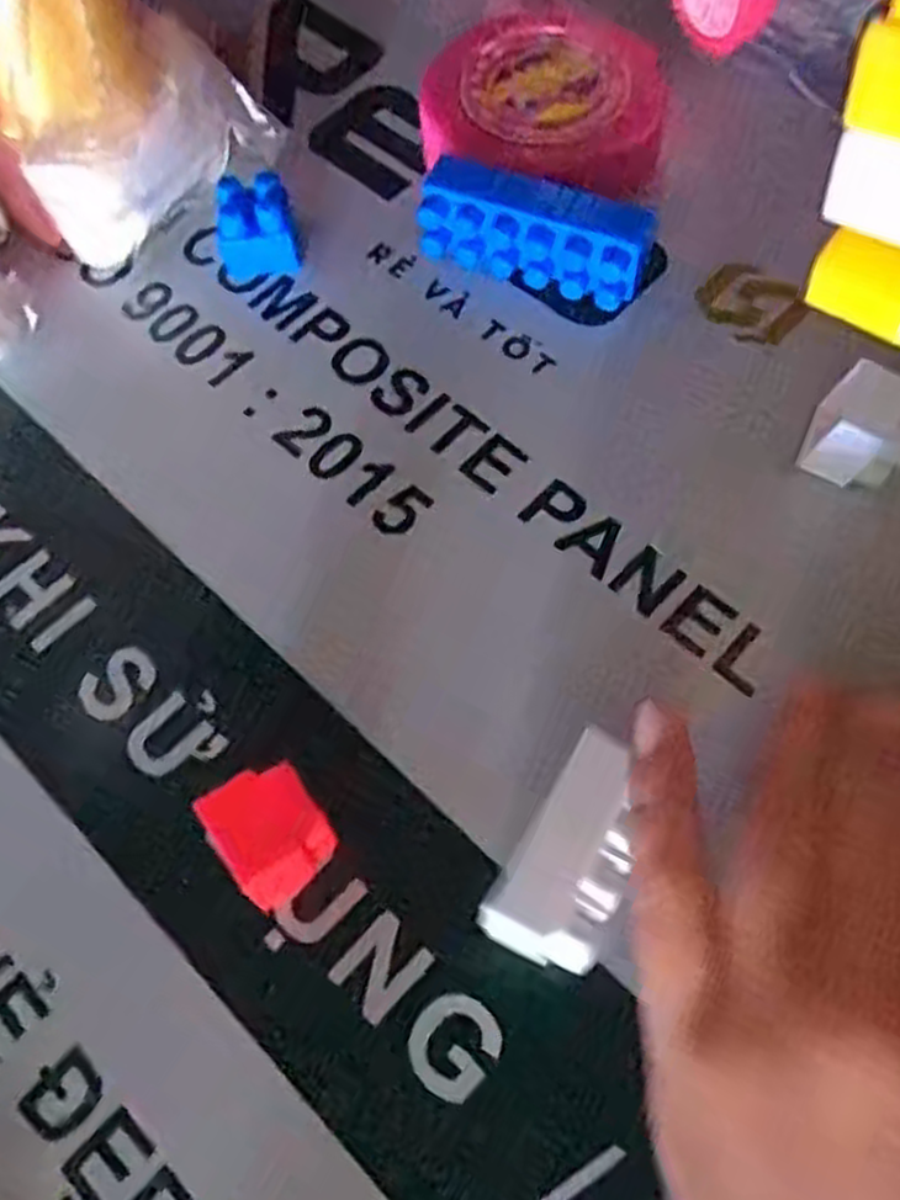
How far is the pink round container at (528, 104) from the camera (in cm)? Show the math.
Endpoints: (418, 104), (668, 104)
True size ≈ 7.0 cm
Size in pixels = 668 - 418 = 250 px
Focal length ≈ 950 px
Depth = focal length × true size / size in pixels = 950 × 7.0 / 250 = 26.6 cm
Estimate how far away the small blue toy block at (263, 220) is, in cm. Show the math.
Endpoints: (260, 172), (259, 278)
True size ≈ 2.9 cm
Size in pixels = √((260 - 259)² + (278 - 172)²) = 106 px
Depth = focal length × true size / size in pixels = 950 × 2.9 / 106 = 26.0 cm
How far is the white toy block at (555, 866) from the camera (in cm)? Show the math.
Endpoints: (626, 748), (507, 949)
True size ≈ 4.3 cm
Size in pixels = √((626 - 507)² + (949 - 748)²) = 234 px
Depth = focal length × true size / size in pixels = 950 × 4.3 / 234 = 17.5 cm
